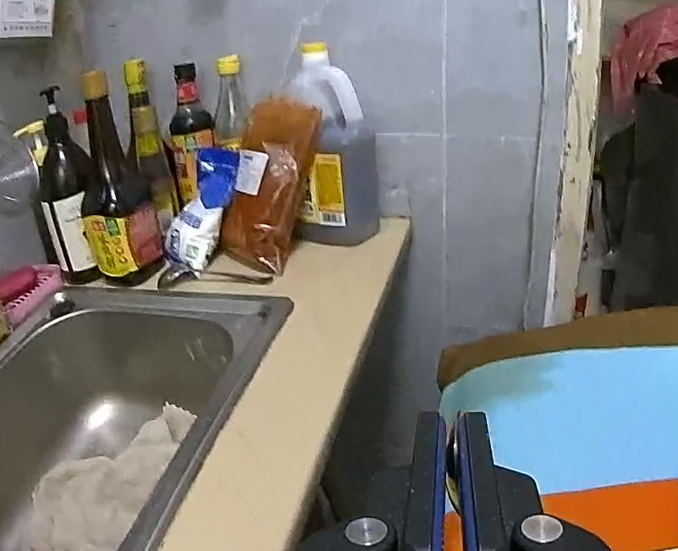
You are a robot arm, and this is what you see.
1. camera to the spot at (117,154) longer than camera to the spot at (596,501)?
Yes.
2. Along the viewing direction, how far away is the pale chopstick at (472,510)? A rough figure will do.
I'd need a view that shows the pale chopstick, and this one doesn't.
3. distance from camera to the spot at (423,227)? A rough figure will do.
Roughly 729 mm.
4. Where in the image do you see a steel sink, and how far from the camera (in millimeters)?
(117,383), 626 mm
